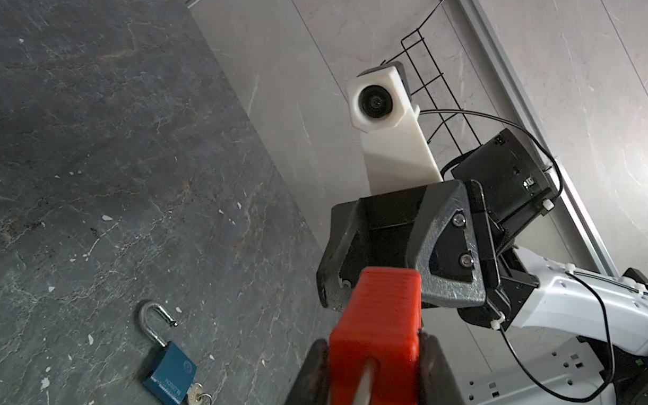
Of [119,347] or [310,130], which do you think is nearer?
[119,347]

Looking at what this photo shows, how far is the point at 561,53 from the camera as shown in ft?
1.944

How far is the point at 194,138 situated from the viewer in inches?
21.06

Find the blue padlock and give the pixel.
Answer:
(168, 373)

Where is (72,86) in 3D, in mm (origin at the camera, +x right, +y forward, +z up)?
(-251, 394, 113)

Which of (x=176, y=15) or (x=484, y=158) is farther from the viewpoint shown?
(x=176, y=15)

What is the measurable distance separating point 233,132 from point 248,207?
5.54 inches

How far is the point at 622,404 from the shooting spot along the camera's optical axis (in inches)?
14.74

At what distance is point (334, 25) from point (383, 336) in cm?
71.0

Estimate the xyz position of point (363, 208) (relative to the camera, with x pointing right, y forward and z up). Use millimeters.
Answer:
(26, 225, -2)

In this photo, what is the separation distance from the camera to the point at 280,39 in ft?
2.389

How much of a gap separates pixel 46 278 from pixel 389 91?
0.282 metres

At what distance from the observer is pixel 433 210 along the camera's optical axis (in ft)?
0.597

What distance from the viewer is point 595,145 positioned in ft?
2.012

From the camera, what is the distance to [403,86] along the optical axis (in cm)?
20.4

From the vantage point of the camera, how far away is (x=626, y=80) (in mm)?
574

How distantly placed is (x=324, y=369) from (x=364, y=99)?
162mm

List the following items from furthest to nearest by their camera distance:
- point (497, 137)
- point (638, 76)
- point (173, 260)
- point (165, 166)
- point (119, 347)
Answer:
point (638, 76) → point (165, 166) → point (173, 260) → point (119, 347) → point (497, 137)
